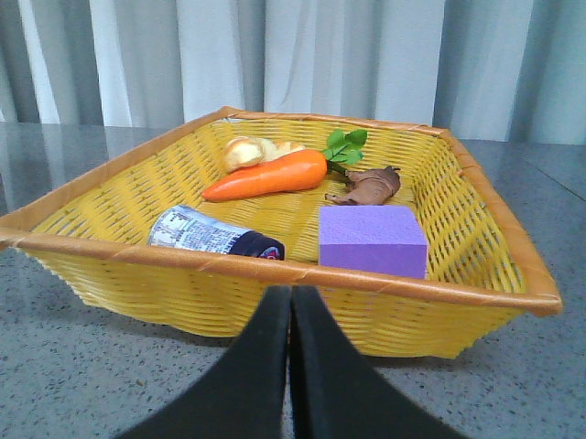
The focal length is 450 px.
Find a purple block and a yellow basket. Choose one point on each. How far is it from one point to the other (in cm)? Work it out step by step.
Purple block: at (369, 238), depth ~ 26.4 cm
Yellow basket: at (86, 229), depth ~ 29.6 cm
Offset in the image plane ~ 18.0 cm
Depth offset = 29.6 - 26.4 = 3.2 cm
Total distance = sqrt(offset in the image plane**2 + depth offset**2) = sqrt(18.0**2 + 3.2**2) = 18.3 cm
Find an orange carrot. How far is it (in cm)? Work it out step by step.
Location: (298, 171)
Opposite edges: (218, 181), (326, 166)
Apparent size = sqrt((326 - 218)**2 + (181 - 166)**2) = 109 px
Actual size ~ 11.8 cm
Depth = focal length * actual size / apparent size = 450 * 11.8 / 109 = 48.7 cm
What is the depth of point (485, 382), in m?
0.257
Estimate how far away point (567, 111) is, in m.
0.728
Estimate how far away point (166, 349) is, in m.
0.272
